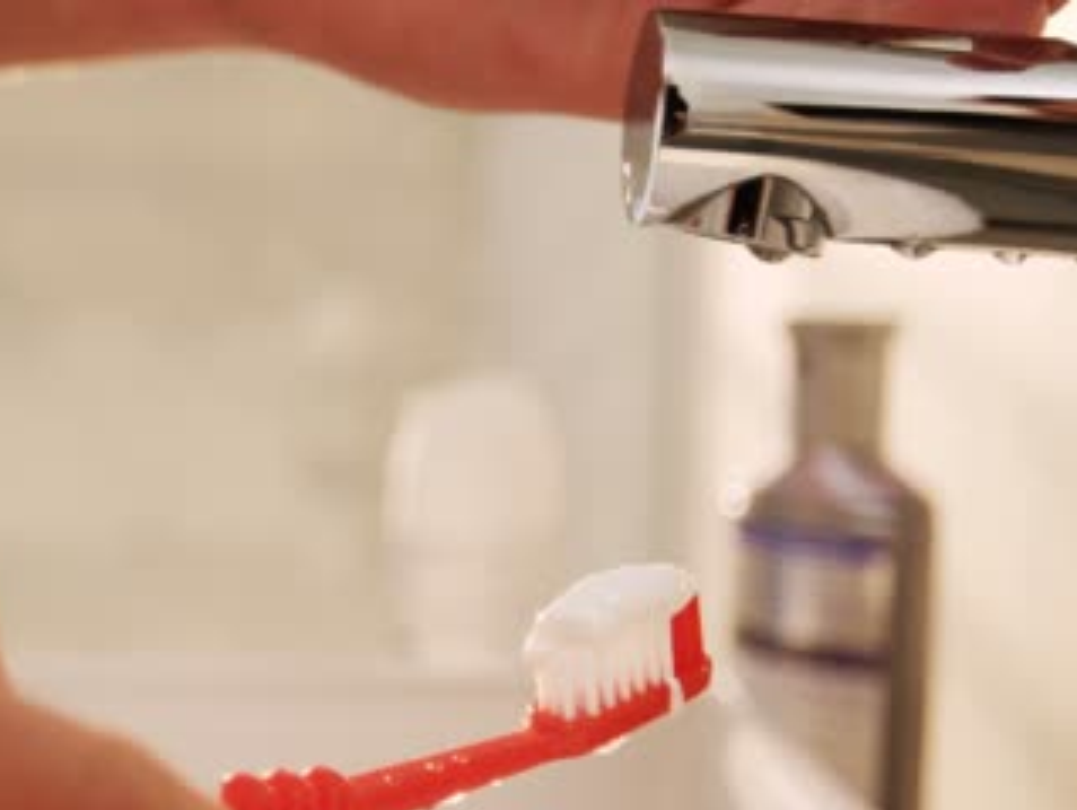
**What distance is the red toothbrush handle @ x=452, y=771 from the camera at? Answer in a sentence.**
The image puts the red toothbrush handle @ x=452, y=771 at a depth of 18.7 inches.

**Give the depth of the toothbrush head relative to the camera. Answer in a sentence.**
The distance between the lens and the toothbrush head is 19.4 inches.

